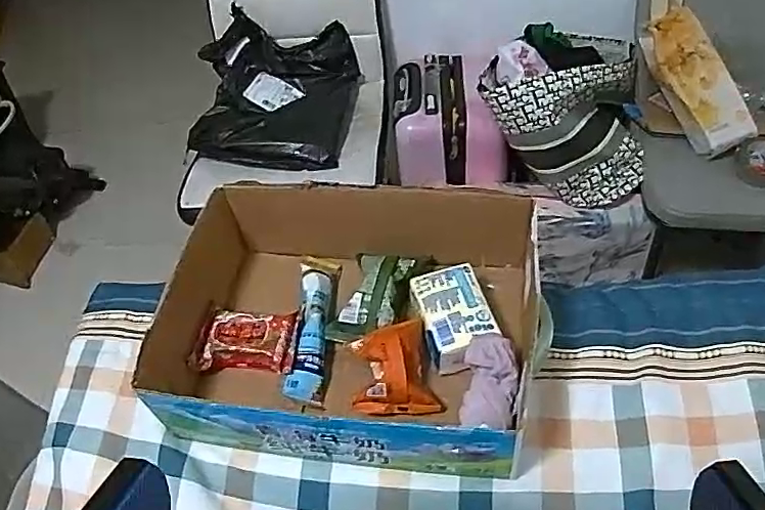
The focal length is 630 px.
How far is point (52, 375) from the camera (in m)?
1.470
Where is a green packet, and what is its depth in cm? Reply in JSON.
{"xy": [372, 306], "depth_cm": 60.1}
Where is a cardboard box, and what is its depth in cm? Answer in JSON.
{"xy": [14, 256], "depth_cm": 163.1}
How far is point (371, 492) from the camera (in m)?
0.528
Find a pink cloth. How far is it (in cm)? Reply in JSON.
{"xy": [492, 363], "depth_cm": 53.3}
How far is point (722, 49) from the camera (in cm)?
119.3
